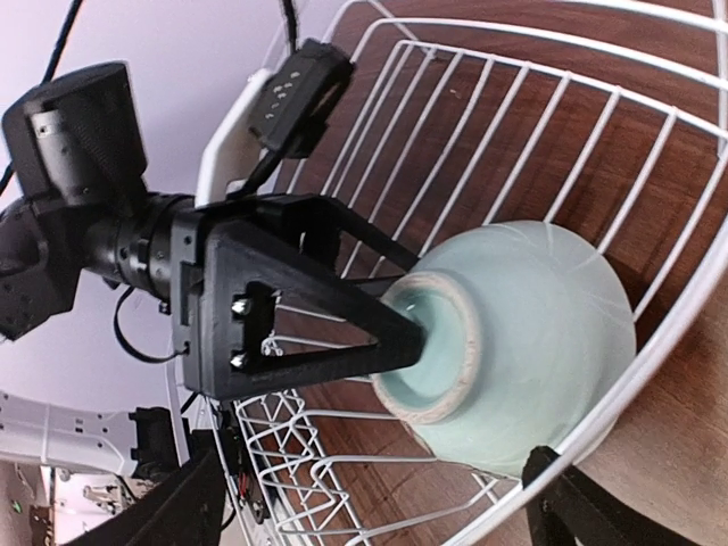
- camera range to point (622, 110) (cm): 15.8
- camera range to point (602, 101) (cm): 16.8
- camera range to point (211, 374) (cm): 12.6
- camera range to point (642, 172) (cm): 14.8
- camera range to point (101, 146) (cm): 14.0
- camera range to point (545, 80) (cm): 19.9
